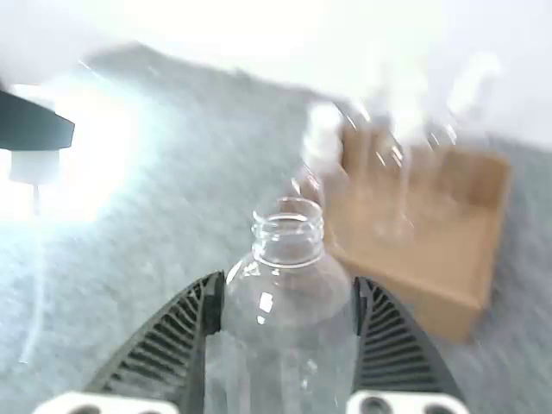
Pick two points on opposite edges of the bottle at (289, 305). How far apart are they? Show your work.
Actual span ≈ 4.1 cm
Opposite edges: (223, 305), (353, 305)
Span in the image = 353 − 223 = 130 px
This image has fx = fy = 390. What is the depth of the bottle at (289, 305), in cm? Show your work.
Distance = focal length × actual span / span in the image = 390 × 4.1 / 130 = 12.3 cm
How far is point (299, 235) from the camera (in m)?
0.116
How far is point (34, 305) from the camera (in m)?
0.324
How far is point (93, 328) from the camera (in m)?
0.305
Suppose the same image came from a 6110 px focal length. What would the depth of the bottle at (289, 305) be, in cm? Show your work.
Distance = focal length × actual span / span in the image = 6110 × 4.1 / 130 = 192.7 cm
